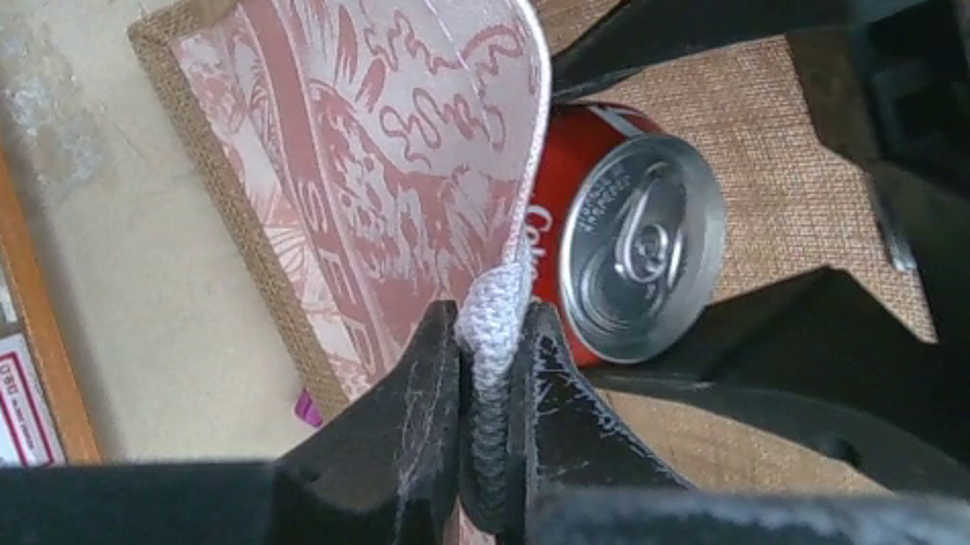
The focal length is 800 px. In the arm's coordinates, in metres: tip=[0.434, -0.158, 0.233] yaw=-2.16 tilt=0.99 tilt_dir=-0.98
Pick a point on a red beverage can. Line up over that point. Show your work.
Red beverage can: at (625, 221)
Going straight down, the gripper lands at: (403, 298)
Gap right in the image ≈ 0.042 m
Gap up in the image ≈ 0.018 m
Image right, in the arm's axes = (cos(yaw), sin(yaw)) = (cos(-2.16), sin(-2.16)) = (-0.556, -0.831)
Image up, in the arm's axes = (-sin(yaw), cos(yaw)) = (0.831, -0.556)
Move = gap right · image right + gap up · image up = 0.042 · (-0.556, -0.831) + 0.018 · (0.831, -0.556) = (-0.008, -0.045) m
Target = tip + move = (0.434, -0.158) + (-0.008, -0.045) = (0.426, -0.203) m
Length of the move = √((-0.008)² + (-0.045)²) = 0.046 m
Lined up already (within 0.02 m)? 0.046 ≥ 0.02, so no
